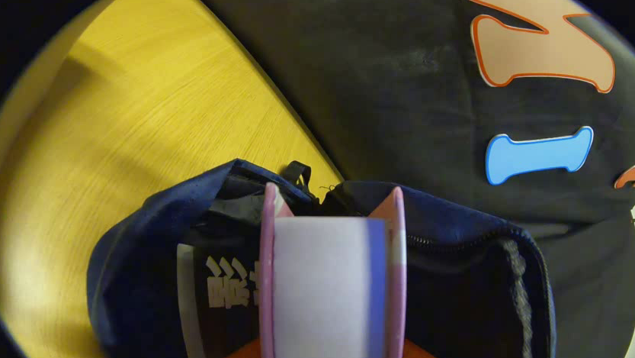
How far away does the surface at (473, 169) sit from the point where this was shot?
(a) 0.357 m
(b) 1.057 m
(c) 0.614 m
(a) 0.357 m
How far away does the surface at (511, 92) sit from the point where this was shot?
(a) 1.293 m
(b) 0.123 m
(c) 0.269 m
(d) 0.589 m
(c) 0.269 m
How far away does the surface at (364, 71) sit from the point where this was shot?
(a) 0.171 m
(b) 0.334 m
(b) 0.334 m
